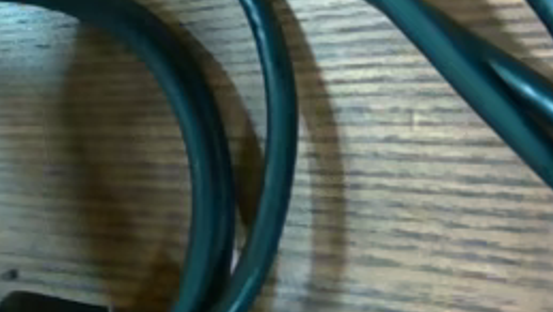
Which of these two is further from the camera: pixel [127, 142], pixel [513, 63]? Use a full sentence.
Between pixel [127, 142] and pixel [513, 63], the more distant from the lens is pixel [127, 142].

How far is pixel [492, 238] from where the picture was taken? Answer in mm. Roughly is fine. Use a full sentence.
In camera coordinates, pixel [492, 238] has a depth of 122 mm.

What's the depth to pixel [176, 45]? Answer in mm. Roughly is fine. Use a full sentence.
The range from the camera to pixel [176, 45] is 138 mm.

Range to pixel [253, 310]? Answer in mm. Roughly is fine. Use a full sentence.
Pixel [253, 310] lies at roughly 136 mm from the camera.

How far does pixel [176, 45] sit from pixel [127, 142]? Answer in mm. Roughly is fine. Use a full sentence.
The direct distance between pixel [127, 142] and pixel [176, 45] works out to 25 mm.

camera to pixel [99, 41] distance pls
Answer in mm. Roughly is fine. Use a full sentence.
In camera coordinates, pixel [99, 41] has a depth of 153 mm.

